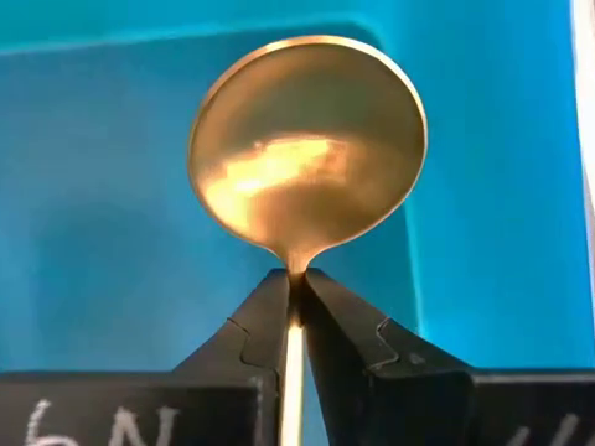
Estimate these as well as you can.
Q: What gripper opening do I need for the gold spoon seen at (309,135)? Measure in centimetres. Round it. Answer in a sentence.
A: Edge to edge, the gold spoon seen at (309,135) spans 6 cm.
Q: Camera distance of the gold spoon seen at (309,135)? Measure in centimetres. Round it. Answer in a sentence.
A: In camera coordinates, the gold spoon seen at (309,135) has a depth of 11 cm.
